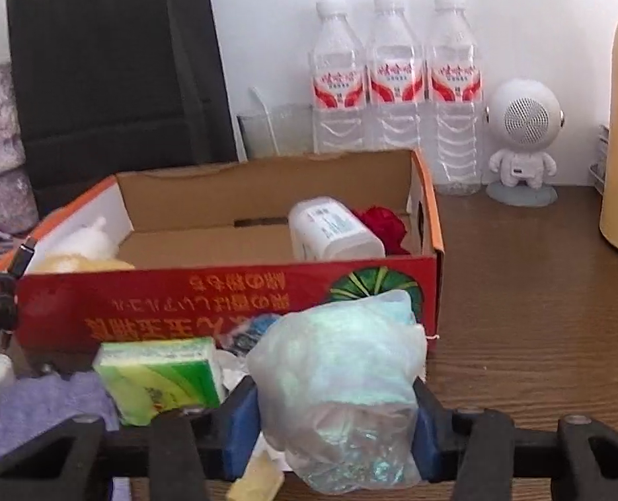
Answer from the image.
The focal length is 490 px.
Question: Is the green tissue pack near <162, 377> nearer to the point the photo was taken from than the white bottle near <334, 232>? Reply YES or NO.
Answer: YES

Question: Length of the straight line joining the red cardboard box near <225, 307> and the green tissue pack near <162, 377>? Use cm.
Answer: 6.7 cm

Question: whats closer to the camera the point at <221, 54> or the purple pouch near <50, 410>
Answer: the purple pouch near <50, 410>

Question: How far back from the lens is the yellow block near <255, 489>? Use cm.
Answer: 19.5 cm

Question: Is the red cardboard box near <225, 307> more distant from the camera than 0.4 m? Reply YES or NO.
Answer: NO

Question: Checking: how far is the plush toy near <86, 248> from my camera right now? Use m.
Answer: 0.379 m

